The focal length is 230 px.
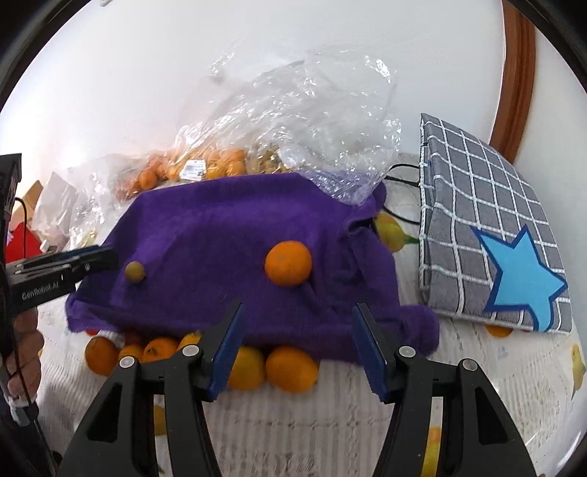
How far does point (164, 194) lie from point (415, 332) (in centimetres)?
34.8

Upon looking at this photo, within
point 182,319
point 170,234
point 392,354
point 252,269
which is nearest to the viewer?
point 392,354

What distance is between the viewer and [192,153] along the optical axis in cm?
35.9

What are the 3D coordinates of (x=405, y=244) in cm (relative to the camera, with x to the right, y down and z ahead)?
(12.0, -0.5, 23.3)

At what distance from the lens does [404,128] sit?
0.376 m

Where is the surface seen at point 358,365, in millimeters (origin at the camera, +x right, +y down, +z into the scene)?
(46, 88, 151)

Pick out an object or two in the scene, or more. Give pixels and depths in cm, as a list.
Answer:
- small fruit [134,271]: 20.3 cm
- orange [288,262]: 18.3 cm
- blue star [487,237]: 19.6 cm
- towel [219,235]: 25.4 cm

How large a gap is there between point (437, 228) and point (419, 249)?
37 millimetres

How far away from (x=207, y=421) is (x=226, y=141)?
1.298 feet

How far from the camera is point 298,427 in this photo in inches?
4.79

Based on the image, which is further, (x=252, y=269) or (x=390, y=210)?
(x=390, y=210)

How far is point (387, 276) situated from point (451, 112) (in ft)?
1.401

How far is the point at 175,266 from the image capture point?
22.4 cm

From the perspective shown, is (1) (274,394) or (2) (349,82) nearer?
(1) (274,394)

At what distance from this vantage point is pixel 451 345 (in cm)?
14.5

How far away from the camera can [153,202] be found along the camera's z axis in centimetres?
28.7

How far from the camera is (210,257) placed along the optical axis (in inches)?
9.06

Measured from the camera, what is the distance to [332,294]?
0.188 m
